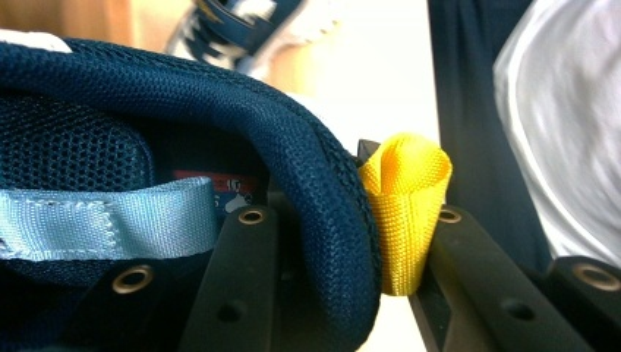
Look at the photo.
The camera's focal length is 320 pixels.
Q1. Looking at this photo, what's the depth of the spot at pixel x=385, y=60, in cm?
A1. around 31.5 cm

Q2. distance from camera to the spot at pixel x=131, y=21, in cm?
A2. around 34.6 cm

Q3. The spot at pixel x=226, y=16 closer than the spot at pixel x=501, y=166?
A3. yes

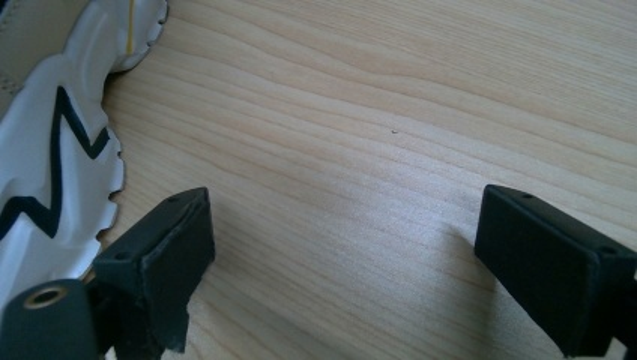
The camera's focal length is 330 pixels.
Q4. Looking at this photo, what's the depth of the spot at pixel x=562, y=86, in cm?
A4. around 13.3 cm

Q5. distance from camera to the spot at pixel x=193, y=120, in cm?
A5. around 12.6 cm

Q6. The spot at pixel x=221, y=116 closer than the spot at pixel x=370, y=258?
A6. no

